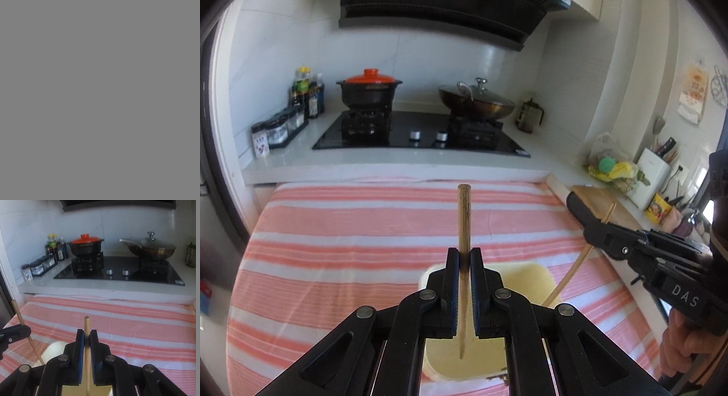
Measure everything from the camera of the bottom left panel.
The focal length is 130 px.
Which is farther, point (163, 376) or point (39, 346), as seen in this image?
point (39, 346)

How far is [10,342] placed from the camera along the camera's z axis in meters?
0.131

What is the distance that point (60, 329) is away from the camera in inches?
18.00

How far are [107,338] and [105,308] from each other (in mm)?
160

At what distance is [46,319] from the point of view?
0.506m

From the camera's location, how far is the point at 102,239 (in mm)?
768

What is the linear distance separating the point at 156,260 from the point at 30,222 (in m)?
0.909

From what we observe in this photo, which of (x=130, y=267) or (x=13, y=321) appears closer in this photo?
(x=13, y=321)

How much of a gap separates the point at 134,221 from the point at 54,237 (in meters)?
0.688

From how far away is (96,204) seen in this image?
2.482ft

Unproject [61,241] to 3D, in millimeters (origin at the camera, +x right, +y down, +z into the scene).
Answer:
(-311, -499, 997)

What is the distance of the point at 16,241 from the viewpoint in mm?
652

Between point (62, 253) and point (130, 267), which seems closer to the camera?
point (130, 267)

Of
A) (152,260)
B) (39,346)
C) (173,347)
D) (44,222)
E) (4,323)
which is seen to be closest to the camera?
(173,347)

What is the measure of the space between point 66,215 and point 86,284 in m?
0.752

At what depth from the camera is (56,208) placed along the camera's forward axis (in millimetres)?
889

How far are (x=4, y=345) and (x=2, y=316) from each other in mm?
1126

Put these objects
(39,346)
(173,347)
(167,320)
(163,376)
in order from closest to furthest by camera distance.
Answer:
(163,376)
(173,347)
(39,346)
(167,320)

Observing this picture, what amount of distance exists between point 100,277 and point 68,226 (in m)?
0.662

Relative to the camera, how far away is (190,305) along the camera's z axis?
1.619 feet

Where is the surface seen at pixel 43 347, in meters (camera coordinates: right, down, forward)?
(-0.184, 0.172, 0.384)

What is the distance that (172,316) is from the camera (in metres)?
0.459

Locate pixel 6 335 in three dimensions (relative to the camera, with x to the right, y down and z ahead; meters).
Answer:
(-0.123, 0.052, 0.133)
